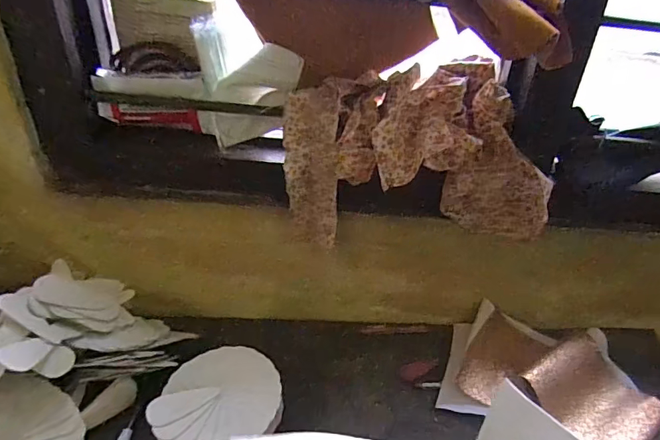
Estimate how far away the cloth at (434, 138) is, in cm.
55.4
